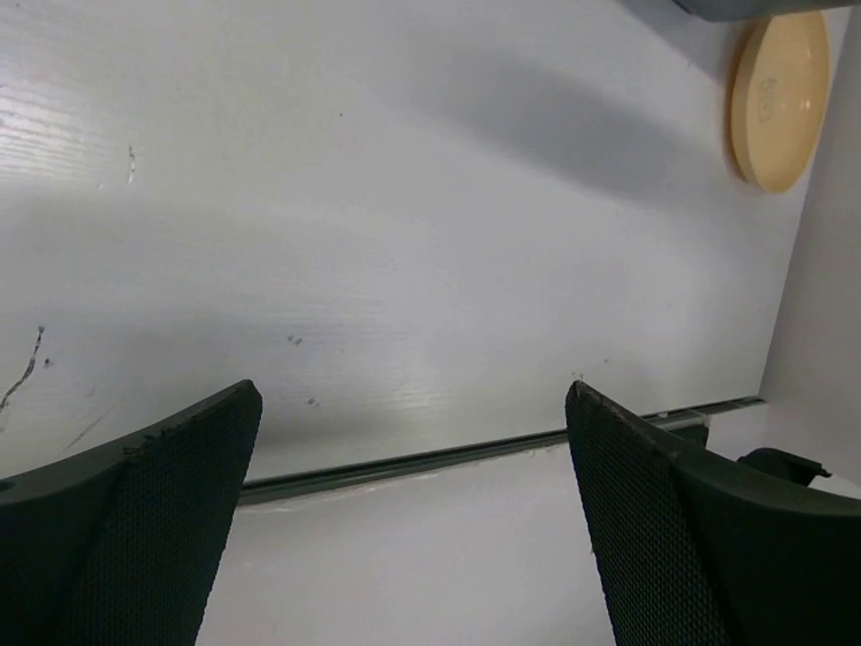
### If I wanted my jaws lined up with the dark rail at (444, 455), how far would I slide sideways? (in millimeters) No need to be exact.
16 mm to the right

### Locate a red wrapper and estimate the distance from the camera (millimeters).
I don't see any red wrapper in this image.

